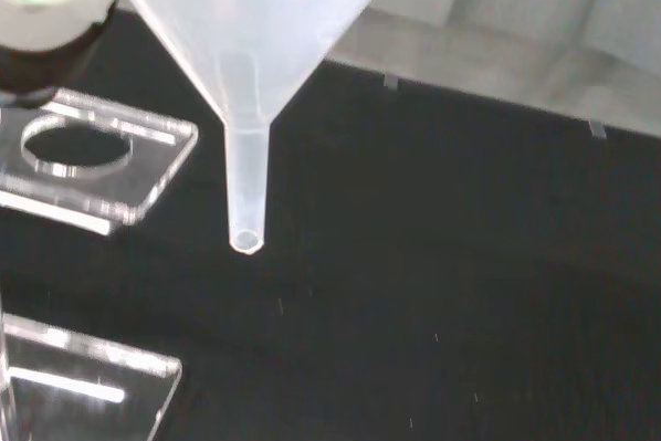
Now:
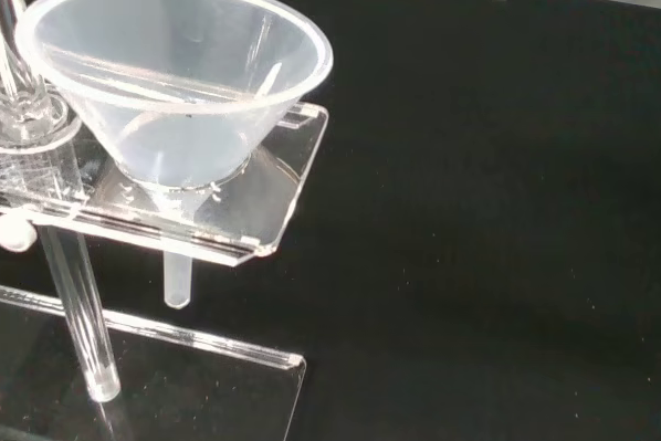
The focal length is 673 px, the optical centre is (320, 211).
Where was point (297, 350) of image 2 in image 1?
[177, 359]
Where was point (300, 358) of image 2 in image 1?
[177, 367]
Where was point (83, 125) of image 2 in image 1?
[2, 126]
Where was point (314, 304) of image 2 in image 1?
[197, 325]
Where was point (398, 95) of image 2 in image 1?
[297, 164]
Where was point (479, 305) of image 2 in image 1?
[341, 335]
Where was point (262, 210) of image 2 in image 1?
[134, 193]
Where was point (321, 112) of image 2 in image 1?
[193, 131]
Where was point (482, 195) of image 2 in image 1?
[357, 249]
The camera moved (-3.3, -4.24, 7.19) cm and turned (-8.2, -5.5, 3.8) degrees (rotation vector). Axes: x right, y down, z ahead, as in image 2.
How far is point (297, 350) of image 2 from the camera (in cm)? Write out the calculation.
Same point in image 1: (177, 359)
Lens distortion: small
Corrected for the turn = (177, 359) rotated by (8.2, 5.5, -3.8) degrees = (252, 266)
Parallax in y = 266 − 350 = -84 px
Pixels from centre = 266 − 211 = 55 px
Depth = (focal length × move down − pixels from centre × move ahead) / parallax = (673 × (-4.24) − 55 × 7.19) / (-84) = (-2853.52 − 395.45) / (-84) = -3248.97 / (-84) = 38.7 cm
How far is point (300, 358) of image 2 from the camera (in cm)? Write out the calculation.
Same point in image 1: (177, 367)
Lens distortion: small
Corrected for the turn = (177, 367) rotated by (8.2, 5.5, -3.8) degrees = (253, 273)
Parallax in y = 273 − 358 = -85 px
Pixels from centre = 273 − 211 = 62 px
Depth = (focal length × move down − pixels from centre × move ahead) / parallax = (673 × (-4.24) − 62 × 7.19) / (-85) = (-2853.52 − 445.78) / (-85) = -3299.3 / (-85) = 38.8 cm
